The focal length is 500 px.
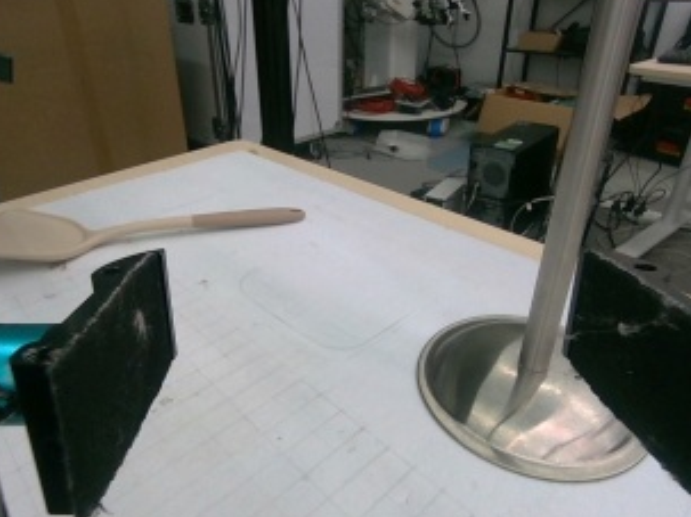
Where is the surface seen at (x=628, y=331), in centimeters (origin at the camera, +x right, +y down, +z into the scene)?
(4.7, 1.2, 8.5)

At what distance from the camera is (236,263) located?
1.566ft

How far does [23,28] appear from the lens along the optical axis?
1478 millimetres

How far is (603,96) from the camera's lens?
23.9cm

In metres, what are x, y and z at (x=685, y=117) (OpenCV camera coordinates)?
(1.565, -0.653, 2.369)

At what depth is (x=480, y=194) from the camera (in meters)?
1.772

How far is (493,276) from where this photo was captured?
0.454 meters

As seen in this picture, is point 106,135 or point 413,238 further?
point 106,135

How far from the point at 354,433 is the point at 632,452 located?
15.6 cm

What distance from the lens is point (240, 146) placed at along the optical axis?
0.808m

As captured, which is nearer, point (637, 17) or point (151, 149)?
point (637, 17)

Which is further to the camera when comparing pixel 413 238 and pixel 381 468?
pixel 413 238

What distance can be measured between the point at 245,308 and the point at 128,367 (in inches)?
13.35

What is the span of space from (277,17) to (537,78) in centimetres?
232.5

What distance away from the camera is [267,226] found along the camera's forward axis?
0.547 metres

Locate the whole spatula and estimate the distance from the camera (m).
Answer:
[37,235], 0.485 m

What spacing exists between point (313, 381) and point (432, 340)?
0.311ft

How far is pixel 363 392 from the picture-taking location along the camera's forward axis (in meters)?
0.330
